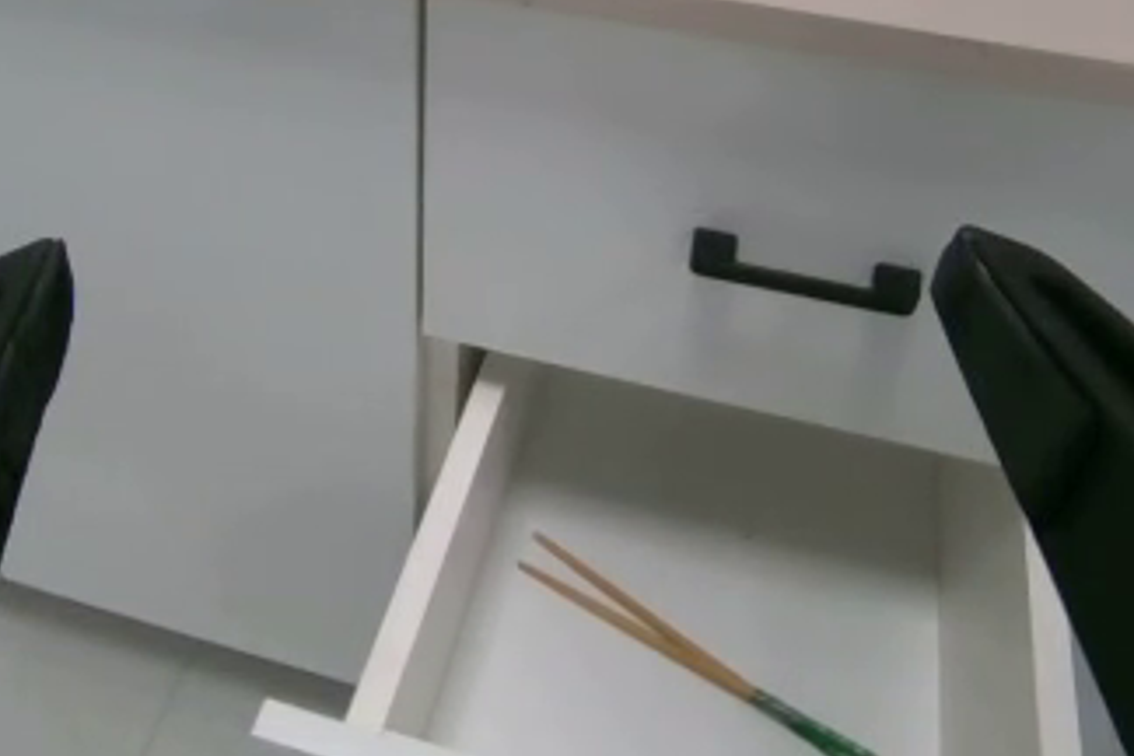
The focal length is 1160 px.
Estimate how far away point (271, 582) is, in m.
0.857
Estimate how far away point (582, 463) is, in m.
0.790
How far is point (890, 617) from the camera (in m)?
0.718
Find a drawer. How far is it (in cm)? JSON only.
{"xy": [827, 551], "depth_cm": 75.0}
